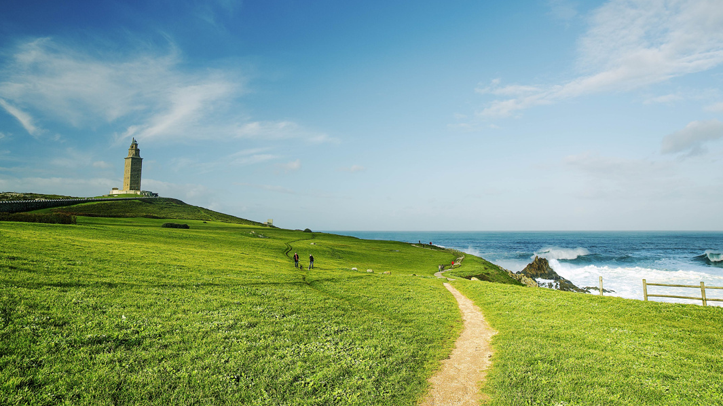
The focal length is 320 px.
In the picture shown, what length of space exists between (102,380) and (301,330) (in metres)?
8.07

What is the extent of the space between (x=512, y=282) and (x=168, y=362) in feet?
204

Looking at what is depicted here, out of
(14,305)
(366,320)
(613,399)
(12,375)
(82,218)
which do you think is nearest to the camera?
(12,375)

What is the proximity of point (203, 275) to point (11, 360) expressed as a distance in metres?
15.9

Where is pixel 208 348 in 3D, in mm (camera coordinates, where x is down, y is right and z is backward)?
(5685, -5953, -12040)

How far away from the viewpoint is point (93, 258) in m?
23.5

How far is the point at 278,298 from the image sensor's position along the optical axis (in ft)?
69.5

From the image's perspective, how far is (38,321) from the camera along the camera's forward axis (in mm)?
11405

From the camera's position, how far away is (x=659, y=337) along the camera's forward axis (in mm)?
16413

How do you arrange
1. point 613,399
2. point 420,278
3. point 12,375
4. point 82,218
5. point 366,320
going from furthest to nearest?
1. point 82,218
2. point 420,278
3. point 366,320
4. point 613,399
5. point 12,375

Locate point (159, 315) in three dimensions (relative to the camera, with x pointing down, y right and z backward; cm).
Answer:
(537, -960, -1458)

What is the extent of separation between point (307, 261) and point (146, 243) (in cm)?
2187

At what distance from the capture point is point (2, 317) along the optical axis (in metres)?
11.0

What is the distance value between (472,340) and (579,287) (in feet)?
258

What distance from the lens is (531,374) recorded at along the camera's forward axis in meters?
12.1

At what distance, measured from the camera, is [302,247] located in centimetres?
6432

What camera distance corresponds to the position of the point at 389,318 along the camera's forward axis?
65.8 feet

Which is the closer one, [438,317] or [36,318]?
[36,318]

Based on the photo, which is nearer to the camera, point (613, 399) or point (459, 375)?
point (613, 399)

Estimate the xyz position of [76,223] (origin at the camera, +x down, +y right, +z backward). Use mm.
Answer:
(3494, -45726, -48780)

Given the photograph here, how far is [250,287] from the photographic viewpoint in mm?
23240

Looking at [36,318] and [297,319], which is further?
[297,319]

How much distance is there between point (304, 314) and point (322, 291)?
913 cm
